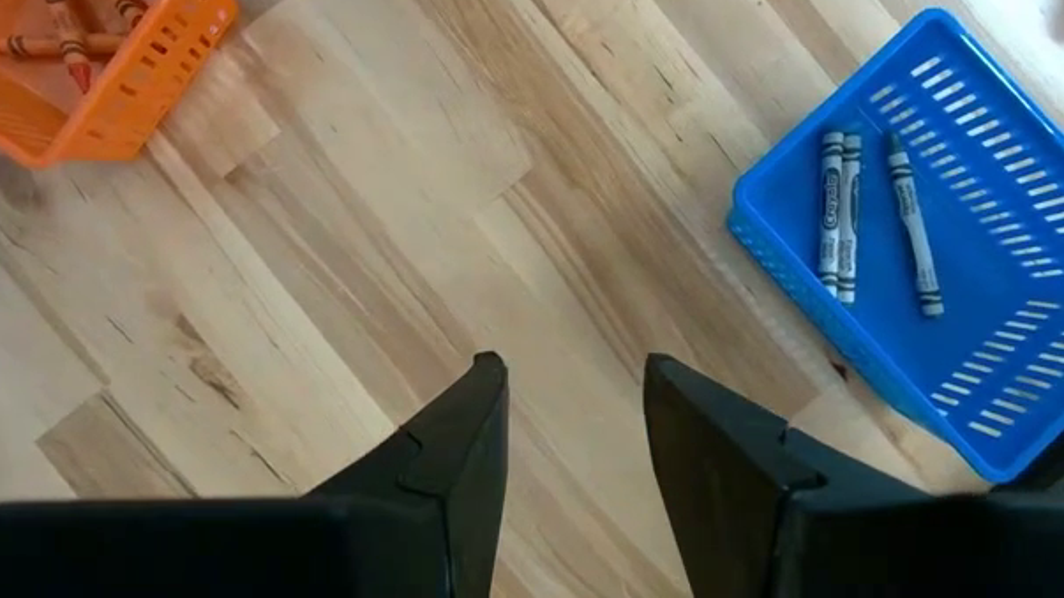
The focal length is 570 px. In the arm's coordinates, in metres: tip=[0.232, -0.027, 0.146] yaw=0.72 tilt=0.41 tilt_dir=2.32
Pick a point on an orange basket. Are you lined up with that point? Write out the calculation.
Orange basket: pixel (103, 127)
Going straight down, the gripper lands at: (559, 337)
Error right in the picture ≈ -0.180 m
Error up in the picture ≈ 0.083 m
Picture right, in the arm's axes = (cos(yaw), sin(yaw)) = (cos(0.72), sin(0.72)) = (0.752, 0.659)
Picture up, in the arm's axes = (-sin(yaw), cos(yaw)) = (-0.659, 0.752)
Move = error right × picture right + error up × picture up = -0.180 × (0.752, 0.659) + 0.083 × (-0.659, 0.752) = (-0.190, -0.056) m
Target = tip + move = (0.232, -0.027) + (-0.190, -0.056) = (0.042, -0.083) m
Distance to move = √((-0.190)² + (-0.056)²) = 0.198 m
Lined up (within 0.02 m)? 0.198 ≥ 0.02, so no
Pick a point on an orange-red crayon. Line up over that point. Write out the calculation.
Orange-red crayon: pixel (71, 39)
Going straight down, the gripper lands at: (559, 337)
Error right in the picture ≈ -0.216 m
Error up in the picture ≈ 0.131 m
Picture right, in the arm's axes = (cos(yaw), sin(yaw)) = (cos(0.72), sin(0.72)) = (0.752, 0.659)
Picture up, in the arm's axes = (-sin(yaw), cos(yaw)) = (-0.659, 0.752)
Move = error right × picture right + error up × picture up = -0.216 × (0.752, 0.659) + 0.131 × (-0.659, 0.752) = (-0.249, -0.044) m
Target = tip + move = (0.232, -0.027) + (-0.249, -0.044) = (-0.017, -0.071) m
Distance to move = √((-0.249)² + (-0.044)²) = 0.253 m
Lined up before the move (within 0.02 m)? 0.253 ≥ 0.02, so no
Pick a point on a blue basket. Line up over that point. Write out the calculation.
Blue basket: pixel (976, 369)
Going straight down, the gripper lands at: (559, 337)
Error right in the picture ≈ 0.192 m
Error up in the picture ≈ -0.014 m
Picture right, in the arm's axes = (cos(yaw), sin(yaw)) = (cos(0.72), sin(0.72)) = (0.752, 0.659)
Picture up, in the arm's axes = (-sin(yaw), cos(yaw)) = (-0.659, 0.752)
Move = error right × picture right + error up × picture up = 0.192 × (0.752, 0.659) + (-0.014) × (-0.659, 0.752) = (0.154, 0.116) m
Target = tip + move = (0.232, -0.027) + (0.154, 0.116) = (0.386, 0.089) m
Distance to move = √(0.154² + 0.116²) = 0.193 m
Lined up before the move (within 0.02 m)? 0.193 ≥ 0.02, so no
